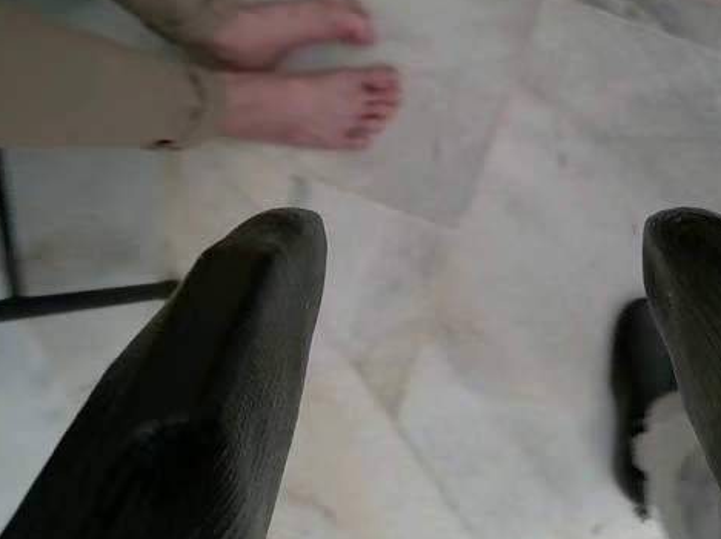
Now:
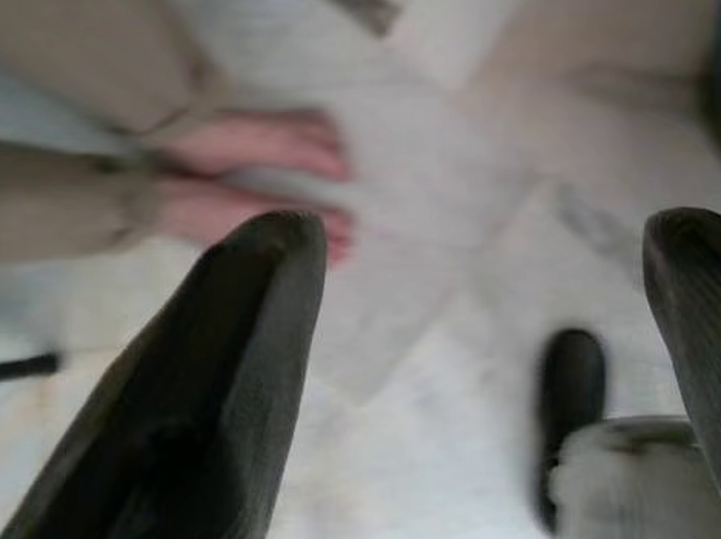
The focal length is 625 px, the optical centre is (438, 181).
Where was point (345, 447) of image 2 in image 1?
[454, 268]
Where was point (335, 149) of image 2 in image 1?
[360, 13]
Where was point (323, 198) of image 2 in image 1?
[361, 62]
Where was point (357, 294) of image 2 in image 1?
[420, 131]
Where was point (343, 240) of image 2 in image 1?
[389, 89]
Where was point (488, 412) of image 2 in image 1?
[573, 191]
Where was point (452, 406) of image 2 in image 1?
[539, 197]
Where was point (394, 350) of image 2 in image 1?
[470, 168]
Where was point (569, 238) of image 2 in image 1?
[595, 14]
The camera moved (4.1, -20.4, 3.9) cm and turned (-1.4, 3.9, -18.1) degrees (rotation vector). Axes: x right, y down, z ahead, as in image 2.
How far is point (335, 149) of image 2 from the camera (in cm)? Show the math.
Same point in image 1: (360, 13)
Lens distortion: small
With the camera's turn undone = (360, 13) rotated by (1.4, -3.9, 18.1) degrees = (376, -28)
Parallax in y = -28 - 149 = -177 px
Pixels from centre = -28 - 181 = -209 px
Depth = (focal length * move down - pixels from centre * move ahead) / parallax = (625 * (-20.4) - (-209) * 3.9) / (-177) = (-12750 - (-815.1)) / (-177) = -11934.9 / (-177) = 67.4 cm
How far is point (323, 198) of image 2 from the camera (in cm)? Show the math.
Same point in image 1: (361, 62)
Lens distortion: small
With the camera's turn undone = (361, 62) rotated by (1.4, -3.9, 18.1) degrees = (362, 20)
Parallax in y = 20 - 198 = -178 px
Pixels from centre = 20 - 181 = -161 px
Depth = (focal length * move down - pixels from centre * move ahead) / parallax = (625 * (-20.4) - (-161) * 3.9) / (-178) = (-12750 - (-627.9)) / (-178) = -12122.1 / (-178) = 68.1 cm
